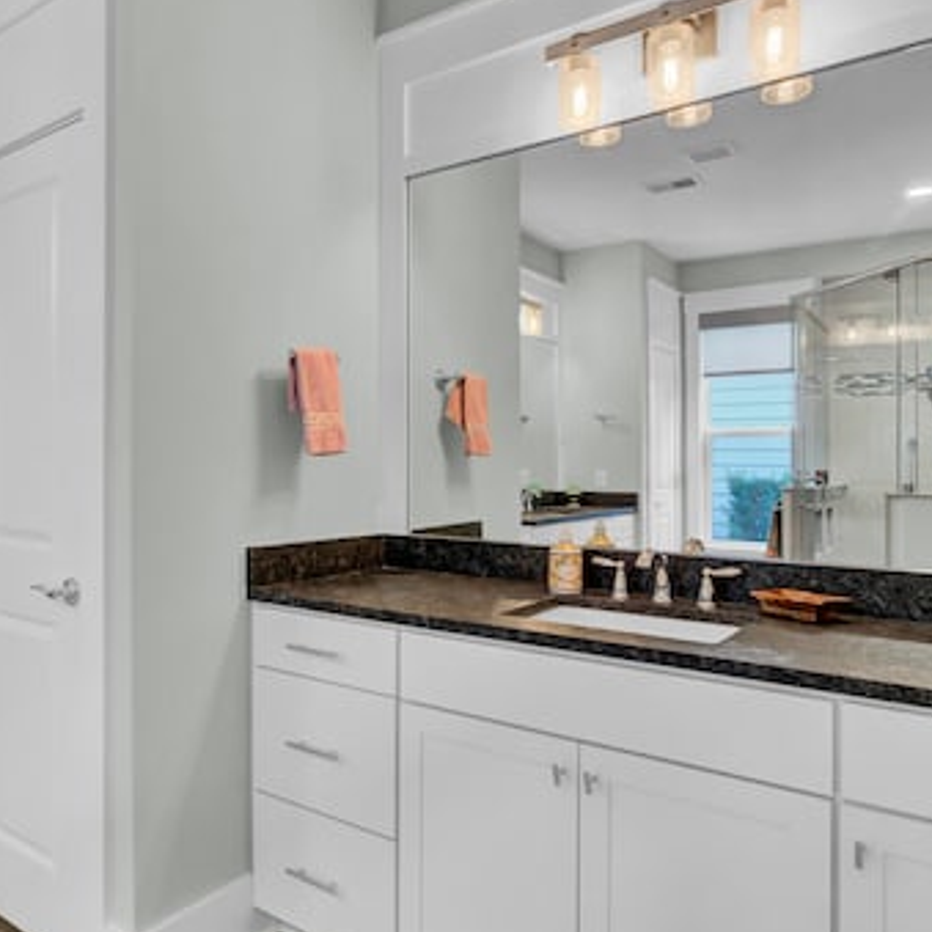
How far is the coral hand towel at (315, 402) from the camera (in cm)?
217.1
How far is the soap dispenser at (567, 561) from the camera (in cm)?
213.7
